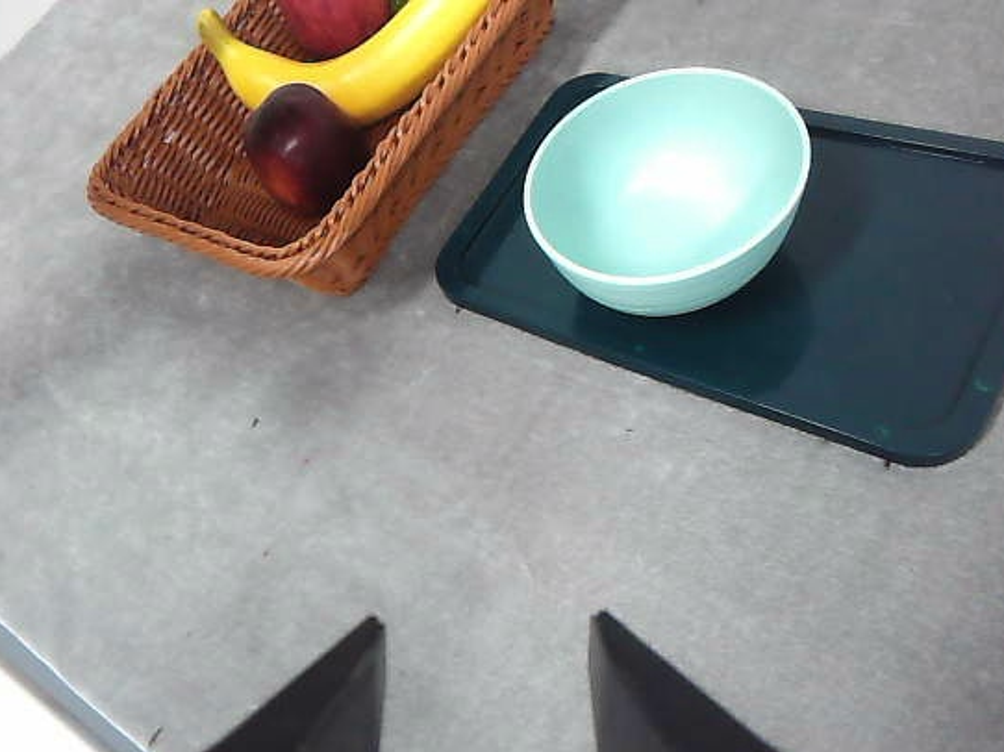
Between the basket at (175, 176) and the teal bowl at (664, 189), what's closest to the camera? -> the teal bowl
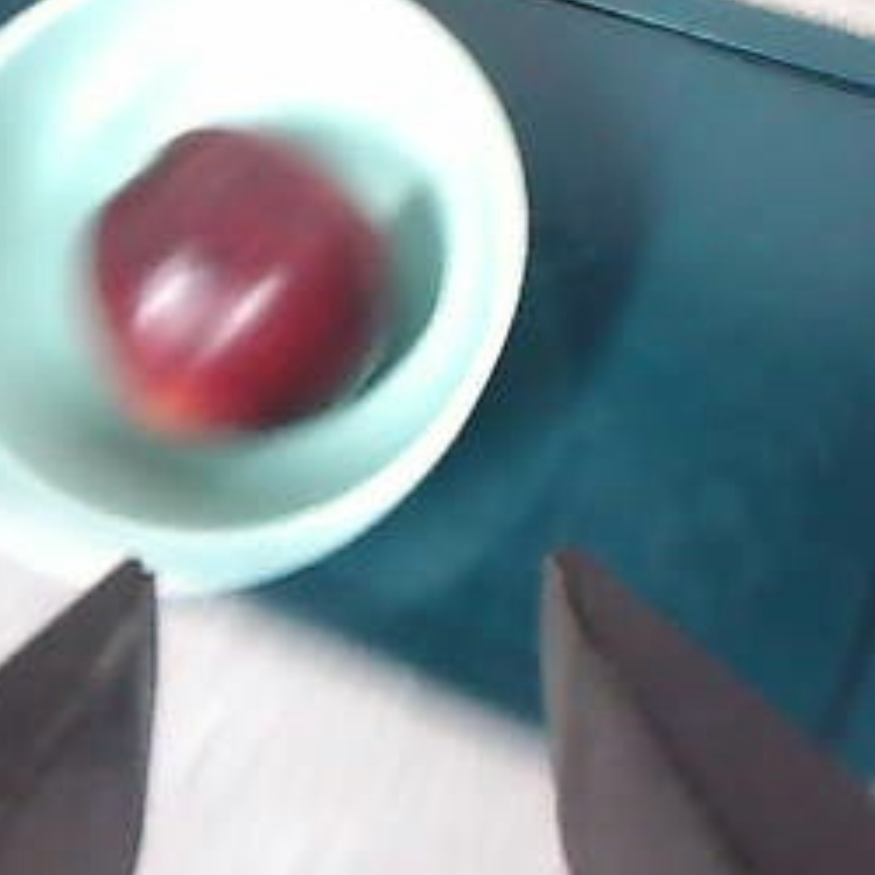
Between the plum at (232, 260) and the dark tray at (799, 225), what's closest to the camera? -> the plum
